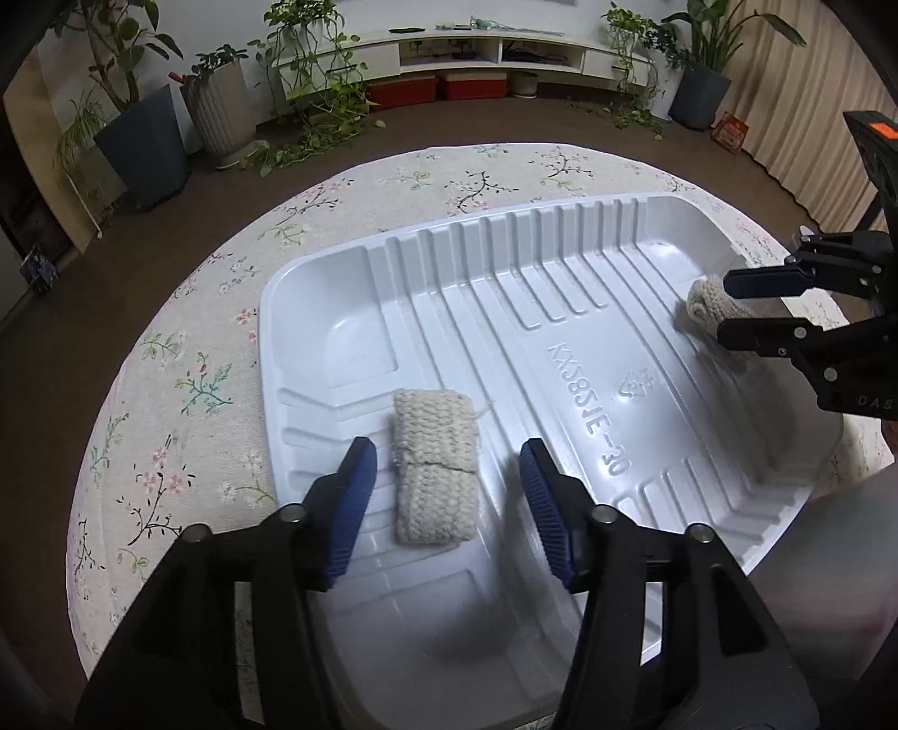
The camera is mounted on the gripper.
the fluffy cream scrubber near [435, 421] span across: 2.8 cm
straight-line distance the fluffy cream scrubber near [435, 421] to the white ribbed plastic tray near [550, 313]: 9.0 cm
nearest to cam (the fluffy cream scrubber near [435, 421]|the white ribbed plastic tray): the fluffy cream scrubber
